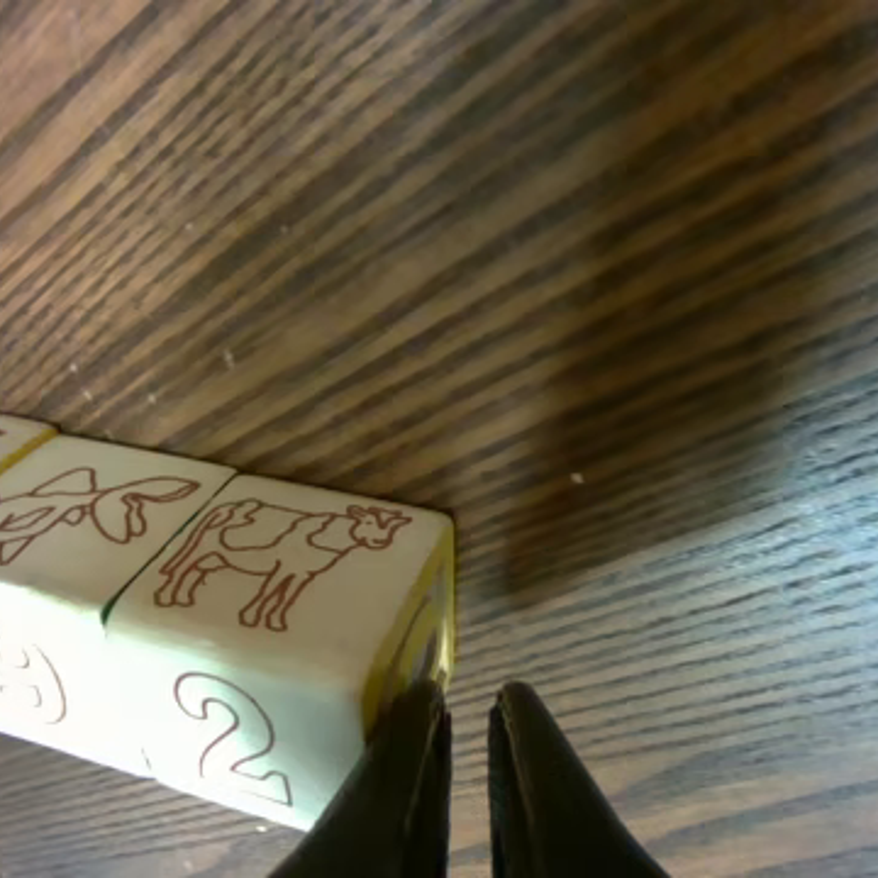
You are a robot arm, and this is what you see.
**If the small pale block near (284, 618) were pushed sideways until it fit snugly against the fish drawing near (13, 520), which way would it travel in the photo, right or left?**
left

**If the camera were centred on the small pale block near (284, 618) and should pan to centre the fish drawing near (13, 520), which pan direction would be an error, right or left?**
right

